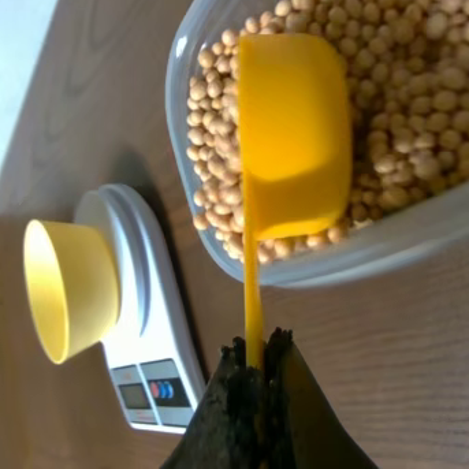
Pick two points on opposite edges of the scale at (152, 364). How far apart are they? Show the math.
Actual span ≈ 21.1 cm
Edge pixels: (102, 187), (171, 432)
Apparent span = √((171 − 102)² + (432 − 187)²) = 255 px
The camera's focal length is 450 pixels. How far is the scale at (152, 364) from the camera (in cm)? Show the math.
Distance from the camera = focal length × actual span ÷ apparent span = 450 × 21.1 ÷ 255 = 37.2 cm
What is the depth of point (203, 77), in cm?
19.0
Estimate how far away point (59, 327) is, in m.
0.396
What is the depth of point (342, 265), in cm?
13.5
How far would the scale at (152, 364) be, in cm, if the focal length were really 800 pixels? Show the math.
Distance from the camera = focal length × actual span ÷ apparent span = 800 × 21.1 ÷ 255 = 66.2 cm
